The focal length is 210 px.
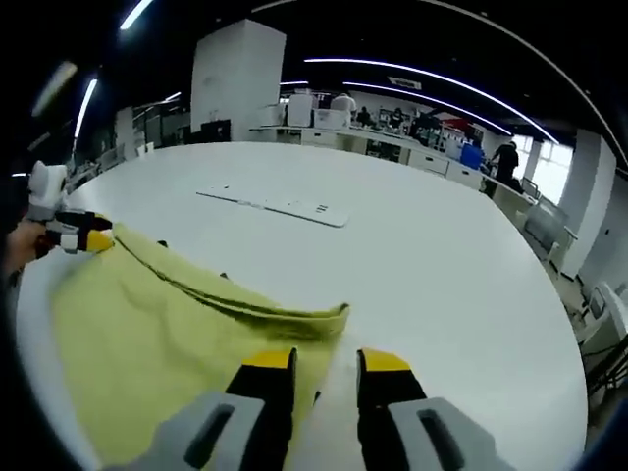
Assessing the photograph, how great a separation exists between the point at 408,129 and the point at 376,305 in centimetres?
570.8

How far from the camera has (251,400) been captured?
5.6 cm

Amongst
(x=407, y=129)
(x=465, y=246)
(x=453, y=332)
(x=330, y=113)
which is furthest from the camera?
(x=407, y=129)

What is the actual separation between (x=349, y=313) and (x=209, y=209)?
26.7cm

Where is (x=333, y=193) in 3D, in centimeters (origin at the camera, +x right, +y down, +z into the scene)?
(1.8, -10.9, 36.5)

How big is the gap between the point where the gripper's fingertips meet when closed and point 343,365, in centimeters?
2.1

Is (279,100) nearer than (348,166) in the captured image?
No

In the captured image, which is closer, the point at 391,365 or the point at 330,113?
the point at 391,365

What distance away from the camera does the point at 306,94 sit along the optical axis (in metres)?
1.739

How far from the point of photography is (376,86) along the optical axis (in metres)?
4.170

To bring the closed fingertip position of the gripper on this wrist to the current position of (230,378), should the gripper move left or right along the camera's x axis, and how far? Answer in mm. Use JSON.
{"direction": "left", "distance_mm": 67}

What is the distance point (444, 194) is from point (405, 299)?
1.459 ft

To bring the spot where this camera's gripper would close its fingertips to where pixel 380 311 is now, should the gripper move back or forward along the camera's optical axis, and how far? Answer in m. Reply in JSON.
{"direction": "forward", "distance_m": 0.039}

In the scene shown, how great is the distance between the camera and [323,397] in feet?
0.347

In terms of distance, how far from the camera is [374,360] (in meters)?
0.094

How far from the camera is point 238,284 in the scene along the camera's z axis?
0.174 meters

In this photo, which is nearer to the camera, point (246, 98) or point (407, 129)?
point (246, 98)

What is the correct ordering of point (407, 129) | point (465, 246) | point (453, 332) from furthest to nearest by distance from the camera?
1. point (407, 129)
2. point (465, 246)
3. point (453, 332)

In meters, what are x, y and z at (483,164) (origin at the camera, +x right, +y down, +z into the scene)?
(1.737, -0.970, 1.591)

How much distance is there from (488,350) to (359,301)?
0.137 m

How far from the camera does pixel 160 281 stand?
154 mm

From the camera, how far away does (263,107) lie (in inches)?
75.18

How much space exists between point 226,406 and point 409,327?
14.8cm

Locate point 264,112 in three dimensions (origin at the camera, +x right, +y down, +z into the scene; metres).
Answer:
(-0.693, -1.662, 1.946)

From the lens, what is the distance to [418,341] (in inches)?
5.59

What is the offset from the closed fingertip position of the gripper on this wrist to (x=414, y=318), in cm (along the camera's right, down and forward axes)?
(6.8, 0.1, 3.4)

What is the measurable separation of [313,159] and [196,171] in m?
0.356
